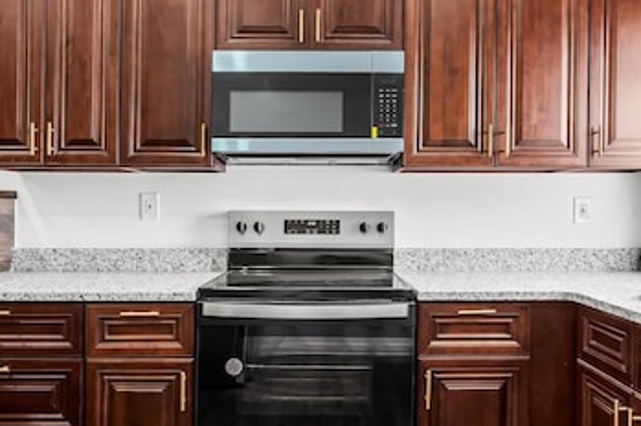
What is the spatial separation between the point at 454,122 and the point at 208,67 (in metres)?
0.97

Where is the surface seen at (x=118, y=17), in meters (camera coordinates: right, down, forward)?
(-0.77, -0.75, 2.77)

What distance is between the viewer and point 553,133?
272cm

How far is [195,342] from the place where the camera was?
2.41 meters

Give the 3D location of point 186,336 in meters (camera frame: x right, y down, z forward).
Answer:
(-0.46, 0.43, 2.42)

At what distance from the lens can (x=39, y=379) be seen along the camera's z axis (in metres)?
2.43

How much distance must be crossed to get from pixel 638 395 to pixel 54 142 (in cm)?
226

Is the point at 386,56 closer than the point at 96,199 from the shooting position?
Yes

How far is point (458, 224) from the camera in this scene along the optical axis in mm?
3101

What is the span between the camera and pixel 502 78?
272 cm

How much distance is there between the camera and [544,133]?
272 centimetres

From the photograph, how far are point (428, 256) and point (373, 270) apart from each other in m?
0.26

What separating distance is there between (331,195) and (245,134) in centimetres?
59

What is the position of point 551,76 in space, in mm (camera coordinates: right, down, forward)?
(907, -533, 2719)

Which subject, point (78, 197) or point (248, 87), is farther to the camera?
point (78, 197)

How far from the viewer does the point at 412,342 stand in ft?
7.85

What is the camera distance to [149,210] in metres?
3.12

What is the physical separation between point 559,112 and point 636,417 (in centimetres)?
125

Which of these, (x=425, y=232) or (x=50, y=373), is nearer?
(x=50, y=373)

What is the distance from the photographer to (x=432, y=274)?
9.88ft

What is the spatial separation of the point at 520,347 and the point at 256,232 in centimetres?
123
